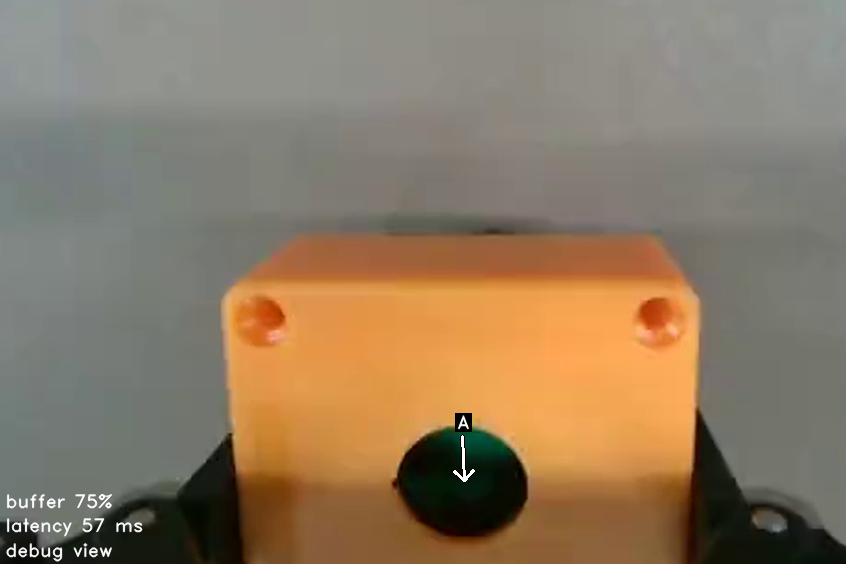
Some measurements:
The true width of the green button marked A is 23 mm.
